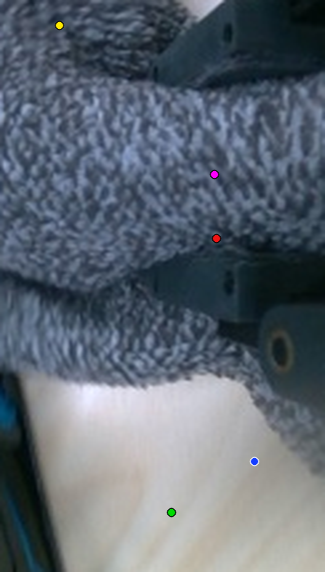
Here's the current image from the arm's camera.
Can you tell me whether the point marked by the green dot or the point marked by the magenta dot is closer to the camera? point marked by the magenta dot
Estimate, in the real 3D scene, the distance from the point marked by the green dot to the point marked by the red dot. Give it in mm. 77
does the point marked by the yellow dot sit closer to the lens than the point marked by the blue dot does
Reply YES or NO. YES
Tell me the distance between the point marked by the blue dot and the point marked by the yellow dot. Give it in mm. 91
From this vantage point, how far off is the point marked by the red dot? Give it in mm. 76
